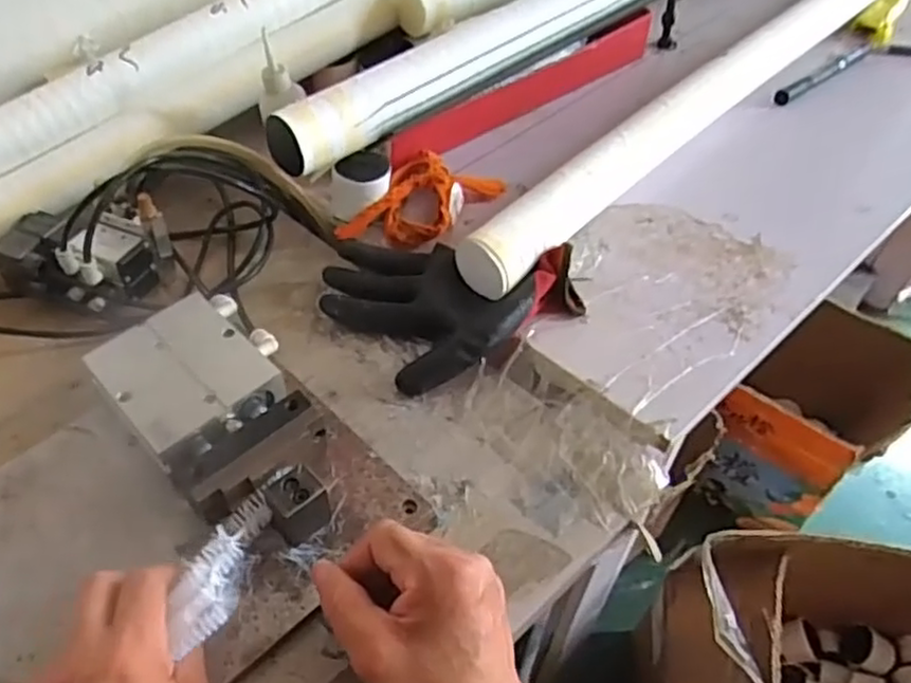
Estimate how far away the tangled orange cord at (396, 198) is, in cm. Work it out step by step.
Opposite edges: (335, 233), (505, 185)
True size ≈ 15.3 cm
Size in the image = sqrt((505 - 335)^2 + (233 - 185)^2) = 177 px
Focal length ≈ 720 px
Distance from the camera = focal length * true size / size in the image = 720 * 15.3 / 177 = 62.2 cm
